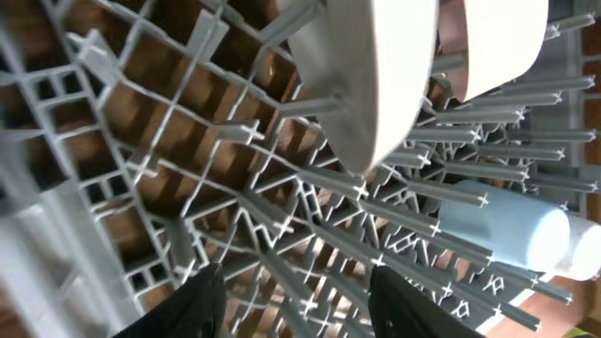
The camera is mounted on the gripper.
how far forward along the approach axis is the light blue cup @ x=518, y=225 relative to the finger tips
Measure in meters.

About 0.141 m.

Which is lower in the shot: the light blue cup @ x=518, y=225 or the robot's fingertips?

The robot's fingertips.

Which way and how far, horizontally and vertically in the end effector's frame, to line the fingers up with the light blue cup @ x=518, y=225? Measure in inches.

7.3 in to the right, then 3.1 in down.

